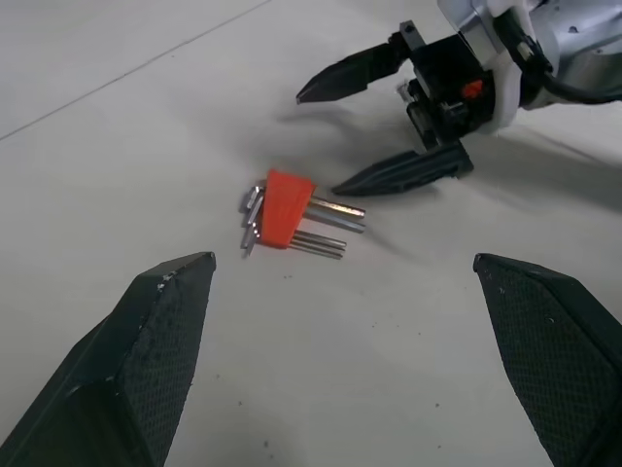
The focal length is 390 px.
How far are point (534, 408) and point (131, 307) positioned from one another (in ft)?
0.264

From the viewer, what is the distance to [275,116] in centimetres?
26.9

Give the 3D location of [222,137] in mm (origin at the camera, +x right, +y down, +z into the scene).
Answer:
(-58, -64, 247)

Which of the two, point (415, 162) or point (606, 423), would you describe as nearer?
point (606, 423)

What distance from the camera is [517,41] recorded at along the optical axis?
172mm

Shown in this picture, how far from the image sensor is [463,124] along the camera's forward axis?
0.208m

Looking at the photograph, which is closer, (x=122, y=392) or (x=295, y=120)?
(x=122, y=392)

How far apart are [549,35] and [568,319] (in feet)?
0.645

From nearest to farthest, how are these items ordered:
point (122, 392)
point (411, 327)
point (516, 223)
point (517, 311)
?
point (122, 392), point (517, 311), point (411, 327), point (516, 223)

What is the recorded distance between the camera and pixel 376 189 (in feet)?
0.747

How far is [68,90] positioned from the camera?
0.825ft

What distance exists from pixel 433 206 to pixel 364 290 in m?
0.080

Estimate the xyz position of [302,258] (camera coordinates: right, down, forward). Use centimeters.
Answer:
(-0.5, 1.2, 20.2)

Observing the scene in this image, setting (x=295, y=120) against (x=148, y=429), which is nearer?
(x=148, y=429)

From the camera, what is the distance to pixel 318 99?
0.859ft

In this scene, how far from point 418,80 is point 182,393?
0.678ft

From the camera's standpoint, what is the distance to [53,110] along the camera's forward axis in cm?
23.8

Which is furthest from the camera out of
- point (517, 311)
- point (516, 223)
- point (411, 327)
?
point (516, 223)

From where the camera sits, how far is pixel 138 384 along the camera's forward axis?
60 mm

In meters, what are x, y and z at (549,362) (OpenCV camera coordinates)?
(0.045, 0.024, 0.072)

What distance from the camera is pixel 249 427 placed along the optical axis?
13.8 cm

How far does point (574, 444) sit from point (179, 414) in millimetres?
72

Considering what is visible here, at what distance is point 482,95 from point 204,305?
18.0 cm
